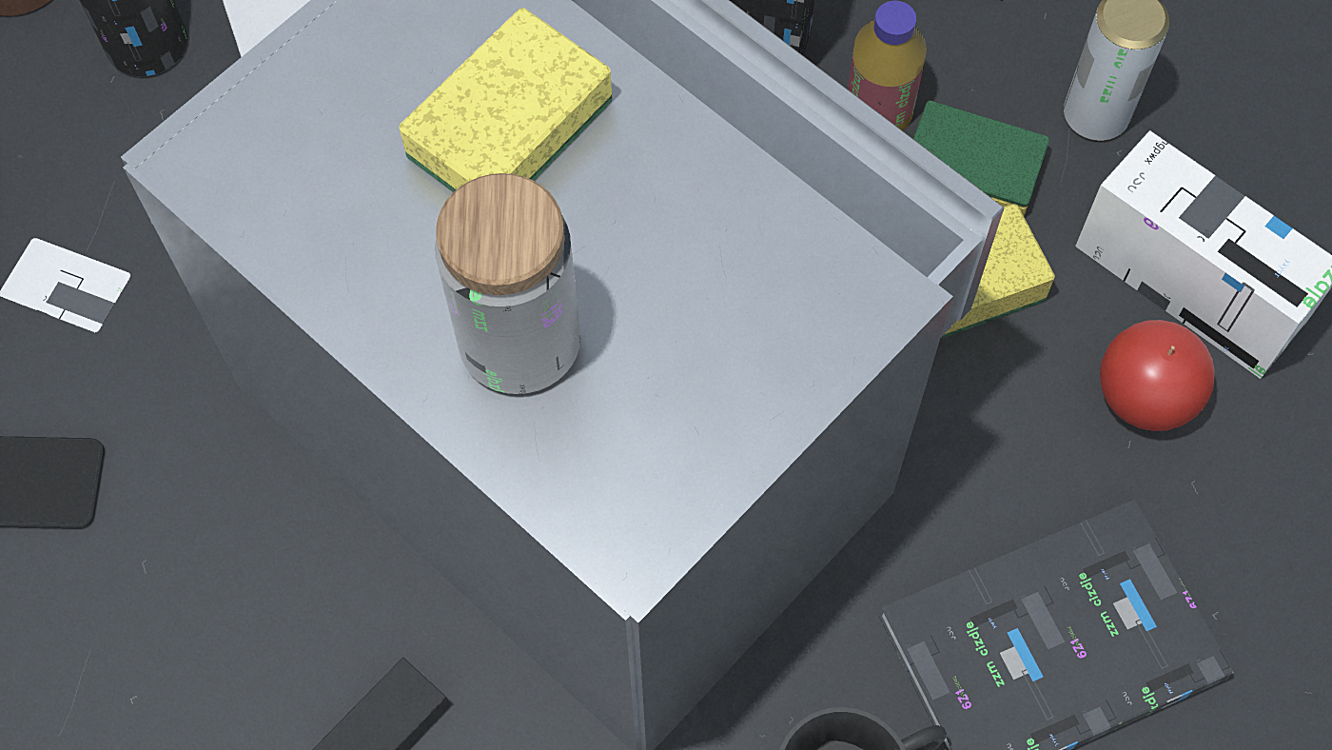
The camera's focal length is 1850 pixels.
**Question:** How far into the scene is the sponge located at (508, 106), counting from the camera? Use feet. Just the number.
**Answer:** 3.5

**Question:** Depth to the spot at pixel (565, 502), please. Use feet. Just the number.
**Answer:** 3.3

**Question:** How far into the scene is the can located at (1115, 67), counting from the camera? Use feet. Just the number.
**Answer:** 4.5

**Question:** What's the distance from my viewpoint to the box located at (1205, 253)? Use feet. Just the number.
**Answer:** 4.3

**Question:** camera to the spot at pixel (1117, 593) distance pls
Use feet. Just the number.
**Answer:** 4.2

